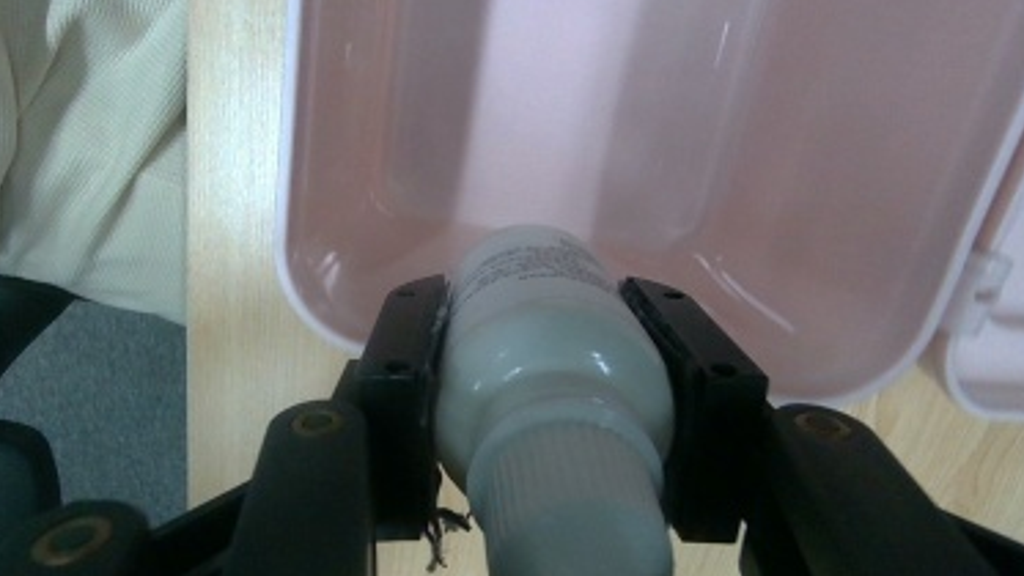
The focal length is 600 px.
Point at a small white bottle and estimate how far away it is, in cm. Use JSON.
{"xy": [553, 412], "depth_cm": 7.0}
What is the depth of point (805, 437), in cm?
7.0
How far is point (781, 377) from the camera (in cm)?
16.3
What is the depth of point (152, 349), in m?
0.920
